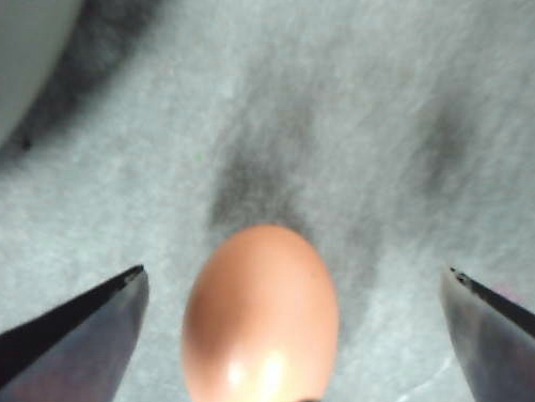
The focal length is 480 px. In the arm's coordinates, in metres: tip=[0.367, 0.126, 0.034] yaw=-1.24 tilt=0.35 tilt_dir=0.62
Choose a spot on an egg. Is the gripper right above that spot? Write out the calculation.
Egg: at (261, 331)
Spot straight below the gripper: (302, 278)
Gap right in the image ≈ -0.009 m
Gap up in the image ≈ -0.010 m
Image right, in the arm's axes = (cos(yaw), sin(yaw)) = (cos(-1.24), sin(-1.24)) = (0.325, -0.946)
Image up, in the arm's axes = (-sin(yaw), cos(yaw)) = (0.946, 0.325)
Move = gap right × image right + gap up × image up = -0.009 × (0.325, -0.946) + (-0.010) × (0.946, 0.325) = (-0.012, 0.005) m
New position = tip + move = (0.367, 0.126) + (-0.012, 0.005) = (0.355, 0.131) m
Length of the move = √((-0.012)² + 0.005²) = 0.013 m
Lined up (within 0.02 m)? 0.013 < 0.02, so yes
